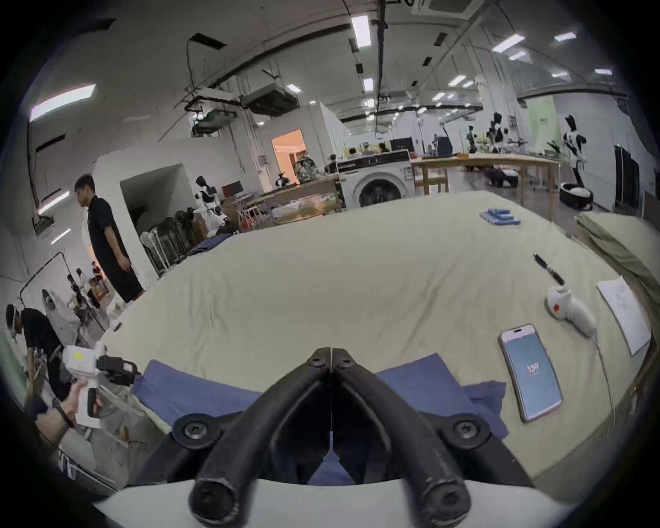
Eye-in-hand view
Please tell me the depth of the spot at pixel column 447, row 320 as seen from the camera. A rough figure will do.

About 0.29 m.

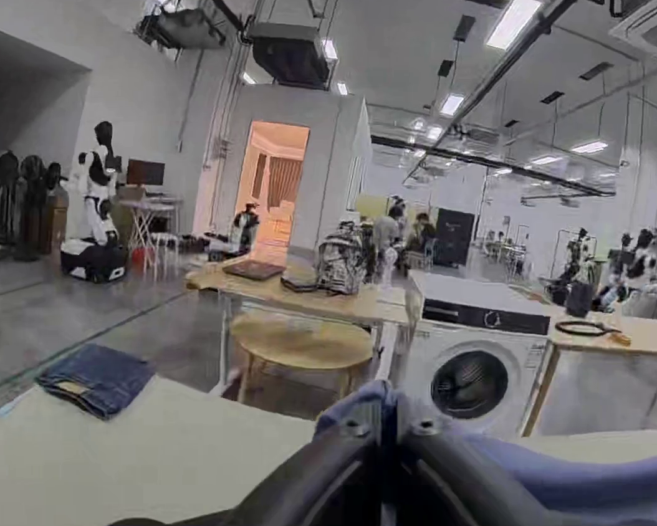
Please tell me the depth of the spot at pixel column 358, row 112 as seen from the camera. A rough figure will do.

About 6.08 m.

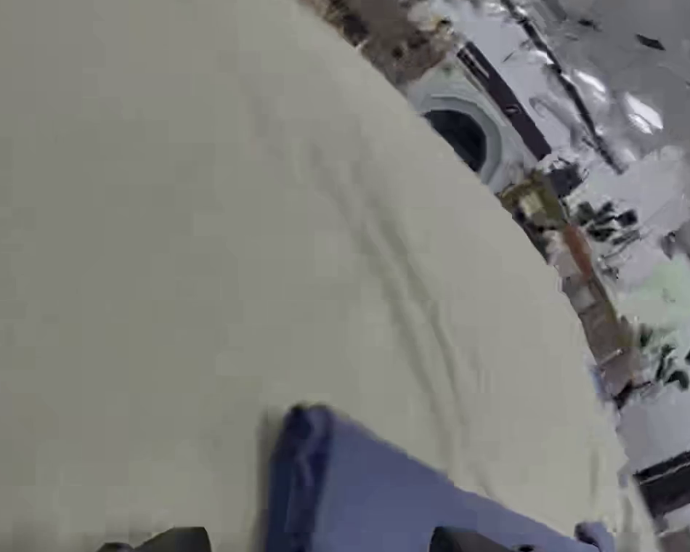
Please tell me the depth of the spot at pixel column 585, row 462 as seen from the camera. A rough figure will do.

About 0.55 m.

